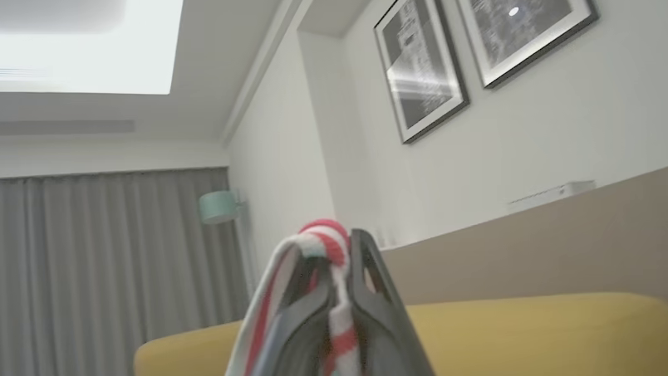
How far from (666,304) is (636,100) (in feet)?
1.880

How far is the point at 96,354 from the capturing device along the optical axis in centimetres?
290.3

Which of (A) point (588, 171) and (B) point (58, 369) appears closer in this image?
(A) point (588, 171)

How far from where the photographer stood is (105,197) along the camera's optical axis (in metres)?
3.291

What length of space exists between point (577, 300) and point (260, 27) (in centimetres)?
226.1

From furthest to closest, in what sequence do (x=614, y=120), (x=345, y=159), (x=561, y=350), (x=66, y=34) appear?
1. (x=66, y=34)
2. (x=345, y=159)
3. (x=614, y=120)
4. (x=561, y=350)

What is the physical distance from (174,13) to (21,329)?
7.894 feet

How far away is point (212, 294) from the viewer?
340.1 centimetres

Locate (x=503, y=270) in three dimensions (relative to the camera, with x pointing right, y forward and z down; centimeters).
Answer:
(47.1, 111.2, 23.0)

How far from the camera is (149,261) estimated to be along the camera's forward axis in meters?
3.272

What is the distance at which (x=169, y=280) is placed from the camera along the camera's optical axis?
3291 millimetres

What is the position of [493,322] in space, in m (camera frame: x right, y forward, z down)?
(0.334, 0.830, 0.283)

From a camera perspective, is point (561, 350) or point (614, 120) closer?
point (561, 350)

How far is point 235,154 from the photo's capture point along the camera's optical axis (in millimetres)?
3514

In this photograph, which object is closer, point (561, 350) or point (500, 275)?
point (561, 350)

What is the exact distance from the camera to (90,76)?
2745mm

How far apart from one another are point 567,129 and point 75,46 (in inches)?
108.44

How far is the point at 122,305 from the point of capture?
3083 mm

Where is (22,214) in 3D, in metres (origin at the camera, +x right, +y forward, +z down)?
(-2.327, 2.997, 0.199)

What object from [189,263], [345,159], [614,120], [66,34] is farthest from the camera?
[189,263]

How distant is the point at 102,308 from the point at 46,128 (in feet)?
4.658

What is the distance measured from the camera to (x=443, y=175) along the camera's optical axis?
1.680 meters

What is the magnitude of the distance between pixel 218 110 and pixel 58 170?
4.320 ft
